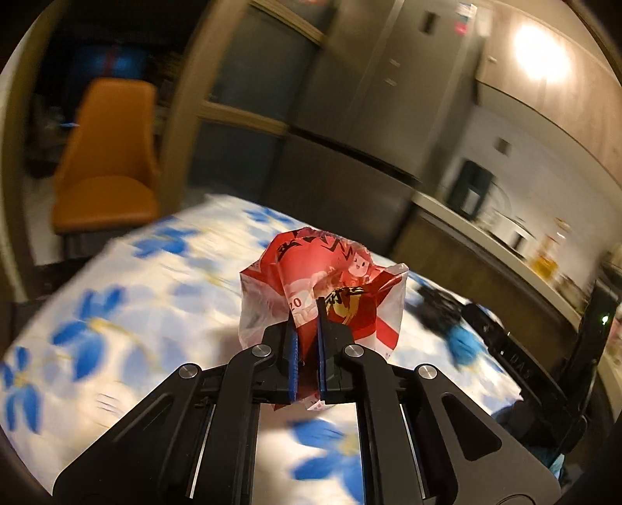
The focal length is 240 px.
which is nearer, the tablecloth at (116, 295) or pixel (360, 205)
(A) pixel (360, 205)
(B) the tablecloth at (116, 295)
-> (B) the tablecloth at (116, 295)
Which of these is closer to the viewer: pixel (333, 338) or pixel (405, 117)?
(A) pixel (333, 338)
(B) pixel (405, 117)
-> (A) pixel (333, 338)
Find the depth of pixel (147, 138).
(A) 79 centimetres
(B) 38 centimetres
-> (A) 79 centimetres
